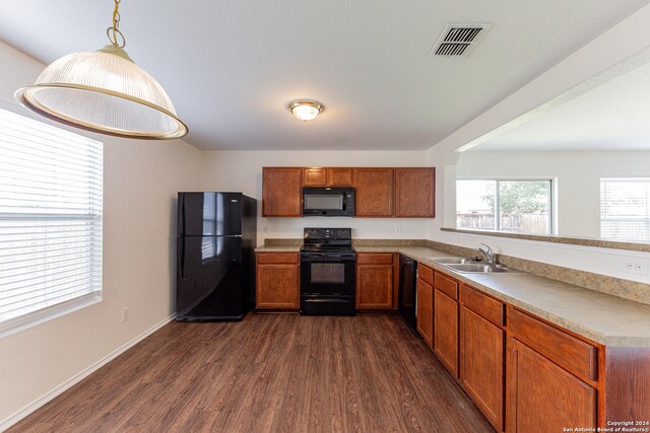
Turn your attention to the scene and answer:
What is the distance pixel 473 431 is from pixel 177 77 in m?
3.21

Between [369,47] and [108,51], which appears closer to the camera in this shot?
[108,51]

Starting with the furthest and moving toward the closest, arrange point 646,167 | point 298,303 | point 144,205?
point 646,167 > point 298,303 > point 144,205

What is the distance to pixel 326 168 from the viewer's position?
3.80 m

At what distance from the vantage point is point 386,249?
3.59 m

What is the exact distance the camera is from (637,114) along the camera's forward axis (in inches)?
104

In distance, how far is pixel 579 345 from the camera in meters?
1.03

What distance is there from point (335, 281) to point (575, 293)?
7.91 feet

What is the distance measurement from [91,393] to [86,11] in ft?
8.39

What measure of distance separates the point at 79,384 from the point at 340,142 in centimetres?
363

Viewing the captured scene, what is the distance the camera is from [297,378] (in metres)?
2.10

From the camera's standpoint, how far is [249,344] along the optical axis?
2656mm

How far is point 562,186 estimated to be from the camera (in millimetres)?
4156

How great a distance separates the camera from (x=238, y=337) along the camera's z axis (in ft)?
9.25

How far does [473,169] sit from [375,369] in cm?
365

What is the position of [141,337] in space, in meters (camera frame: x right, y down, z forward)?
(-1.99, 1.31, 2.74)

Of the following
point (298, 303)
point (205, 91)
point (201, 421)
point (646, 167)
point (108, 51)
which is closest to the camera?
point (108, 51)

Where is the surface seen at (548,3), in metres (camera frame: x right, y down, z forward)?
(1.13, -1.08, 1.27)

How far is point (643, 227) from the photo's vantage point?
4.15 metres

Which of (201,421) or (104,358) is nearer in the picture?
(201,421)

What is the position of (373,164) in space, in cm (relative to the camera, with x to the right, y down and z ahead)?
(78, -84, 409)

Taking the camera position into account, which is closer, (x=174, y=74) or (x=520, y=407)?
(x=520, y=407)

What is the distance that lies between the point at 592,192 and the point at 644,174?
2.82 ft
